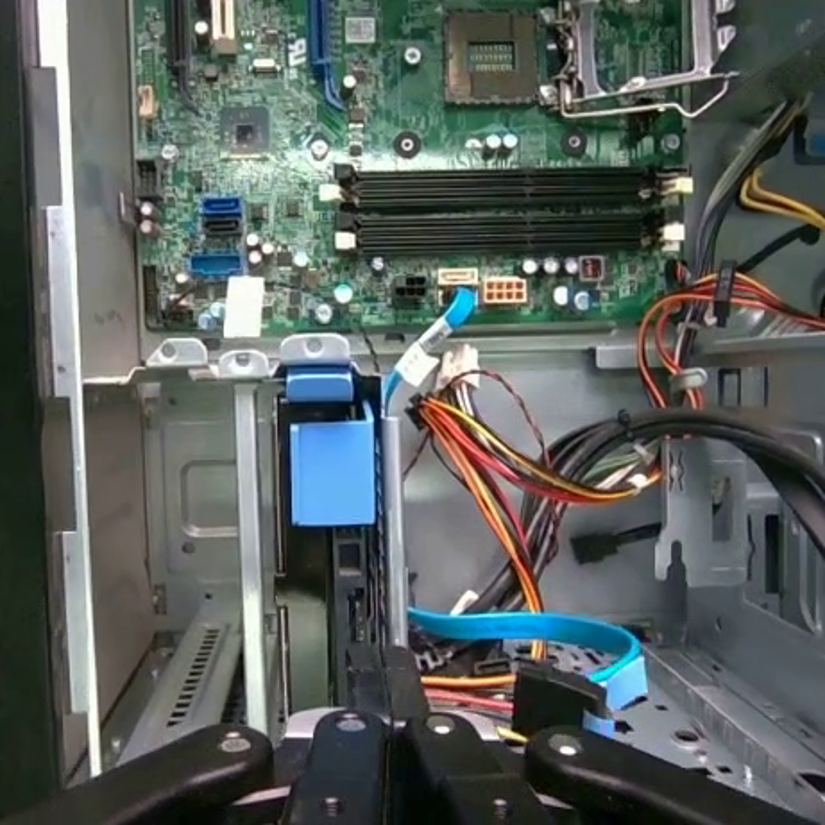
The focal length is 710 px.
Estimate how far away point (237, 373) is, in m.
0.176
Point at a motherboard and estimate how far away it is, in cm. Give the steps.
Pixel: (360, 140)
Edge pixels: (136, 150), (684, 150)
Apparent size = 684 - 136 = 548 px
Real size ≈ 24.6 cm
Depth = focal length · real size / apparent size = 710 · 24.6 / 548 = 31.9 cm
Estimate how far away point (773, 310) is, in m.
0.279
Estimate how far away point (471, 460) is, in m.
0.271
